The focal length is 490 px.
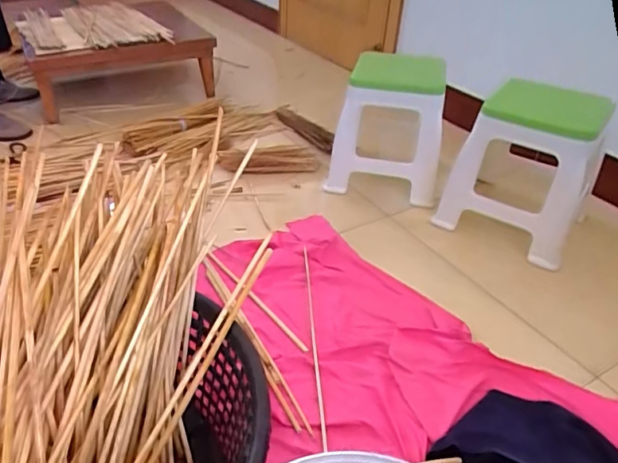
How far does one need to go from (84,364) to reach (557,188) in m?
1.014

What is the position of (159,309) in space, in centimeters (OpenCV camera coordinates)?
(-21.0, 11.1, 66.9)

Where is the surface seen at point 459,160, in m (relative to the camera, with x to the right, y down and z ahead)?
(0.359, -0.171, 1.203)

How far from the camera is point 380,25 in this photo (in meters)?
2.054

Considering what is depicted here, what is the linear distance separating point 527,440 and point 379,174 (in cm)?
76.2

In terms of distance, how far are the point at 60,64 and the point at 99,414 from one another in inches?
59.45

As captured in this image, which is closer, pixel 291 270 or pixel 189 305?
pixel 189 305

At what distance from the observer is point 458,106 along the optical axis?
1.339 m

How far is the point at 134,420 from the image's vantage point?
631 mm

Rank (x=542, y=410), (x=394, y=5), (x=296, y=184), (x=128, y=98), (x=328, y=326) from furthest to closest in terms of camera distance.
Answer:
(x=128, y=98) > (x=394, y=5) > (x=296, y=184) > (x=328, y=326) > (x=542, y=410)

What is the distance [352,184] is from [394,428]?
2.392 ft

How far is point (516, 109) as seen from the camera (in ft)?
3.722

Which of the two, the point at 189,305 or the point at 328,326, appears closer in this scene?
the point at 189,305

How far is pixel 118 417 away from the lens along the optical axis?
0.605 meters

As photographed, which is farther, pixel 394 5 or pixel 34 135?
pixel 394 5

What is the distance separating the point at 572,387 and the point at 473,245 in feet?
1.416

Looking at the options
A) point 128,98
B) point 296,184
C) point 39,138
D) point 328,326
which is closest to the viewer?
point 328,326

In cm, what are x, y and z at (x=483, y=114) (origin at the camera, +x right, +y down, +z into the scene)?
(39.3, -26.4, 113.6)

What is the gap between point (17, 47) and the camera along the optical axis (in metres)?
1.990

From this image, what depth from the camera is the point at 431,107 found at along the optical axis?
49.04 inches

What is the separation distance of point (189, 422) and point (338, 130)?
0.840 m

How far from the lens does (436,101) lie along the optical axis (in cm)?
122.9

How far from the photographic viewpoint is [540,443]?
790mm
